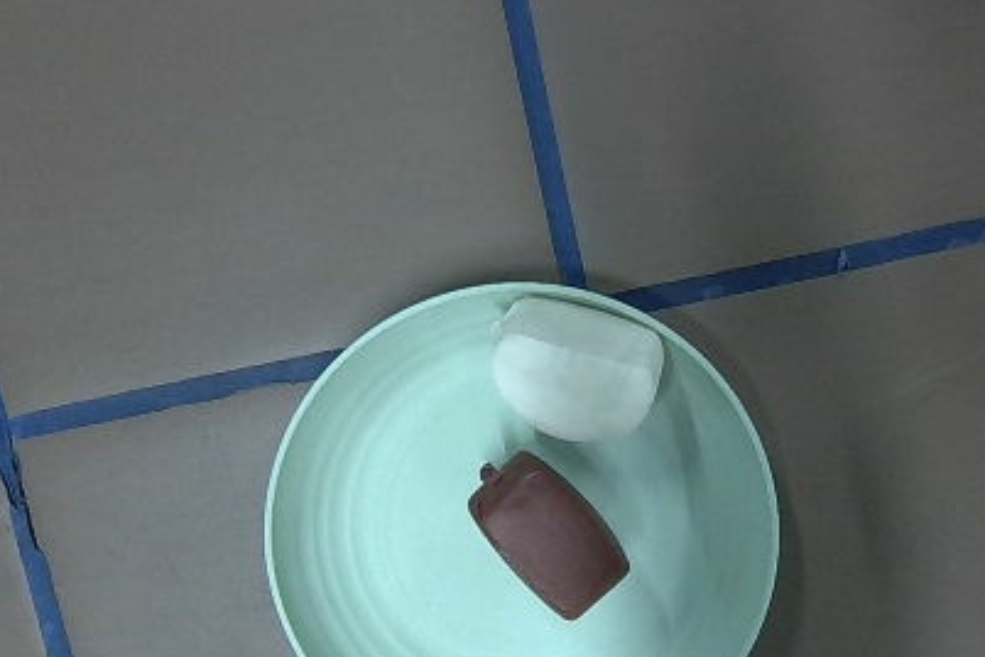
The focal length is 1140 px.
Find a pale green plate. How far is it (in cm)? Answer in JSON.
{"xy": [412, 626], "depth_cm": 46.7}
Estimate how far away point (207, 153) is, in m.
0.45
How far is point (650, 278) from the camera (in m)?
0.46
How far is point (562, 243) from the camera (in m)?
0.46
